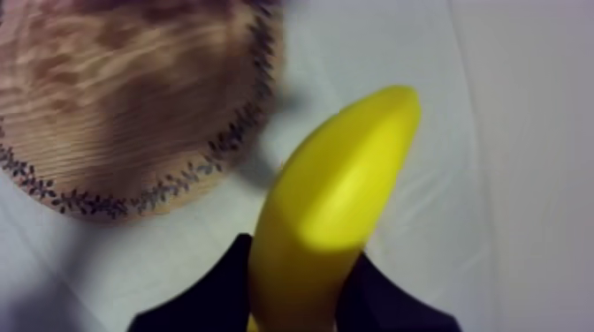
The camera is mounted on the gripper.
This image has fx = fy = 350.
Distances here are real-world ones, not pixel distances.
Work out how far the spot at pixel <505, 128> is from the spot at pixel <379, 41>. Looks like 209 mm.
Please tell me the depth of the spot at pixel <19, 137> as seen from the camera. The depth is 225 mm.
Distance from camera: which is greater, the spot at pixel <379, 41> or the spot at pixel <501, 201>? That's the spot at pixel <501, 201>.
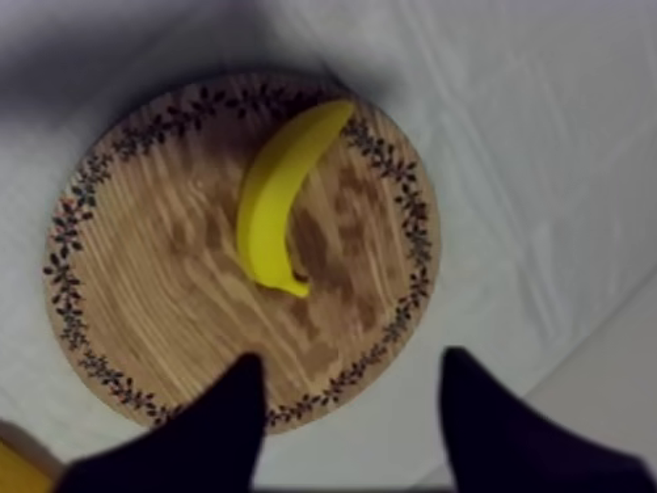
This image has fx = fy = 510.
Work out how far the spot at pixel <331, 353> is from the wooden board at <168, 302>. Looks like 143 mm.
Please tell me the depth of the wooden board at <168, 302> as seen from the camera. The depth is 351 mm.
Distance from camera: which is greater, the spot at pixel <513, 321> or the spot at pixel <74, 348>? That's the spot at pixel <513, 321>.
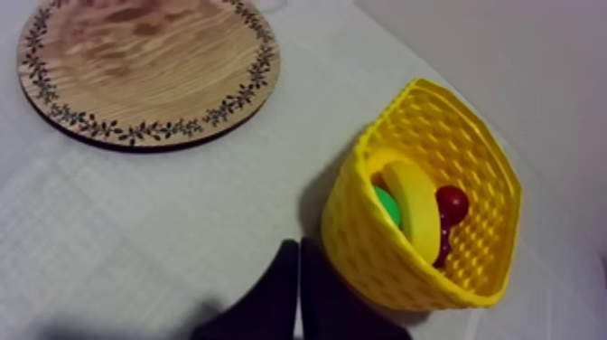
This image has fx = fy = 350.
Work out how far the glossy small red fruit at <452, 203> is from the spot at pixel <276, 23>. Looks like 322 mm.
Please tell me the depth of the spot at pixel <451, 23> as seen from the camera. The depth is 534 mm.
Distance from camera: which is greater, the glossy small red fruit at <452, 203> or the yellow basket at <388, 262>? That's the glossy small red fruit.
